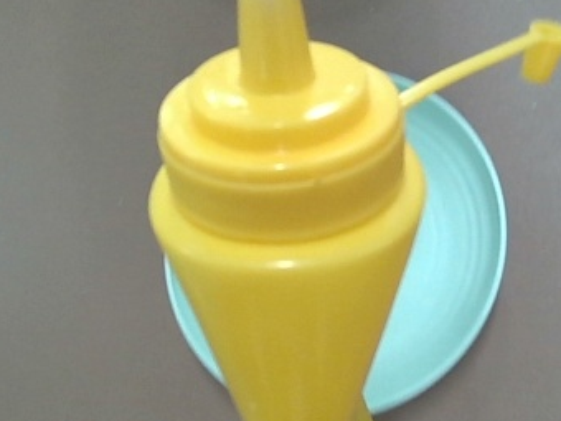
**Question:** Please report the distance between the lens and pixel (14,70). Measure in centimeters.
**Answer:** Somewhere near 50.1 cm.

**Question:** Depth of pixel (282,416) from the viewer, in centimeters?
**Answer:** Roughly 10.7 cm from the viewpoint.

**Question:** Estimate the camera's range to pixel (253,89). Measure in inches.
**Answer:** Somewhere near 3.4 in.

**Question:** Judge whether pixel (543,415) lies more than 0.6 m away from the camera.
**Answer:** No

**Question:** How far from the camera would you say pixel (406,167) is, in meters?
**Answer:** 0.094 m from the camera.

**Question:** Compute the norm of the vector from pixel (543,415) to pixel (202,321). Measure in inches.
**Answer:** It's about 10.9 in.

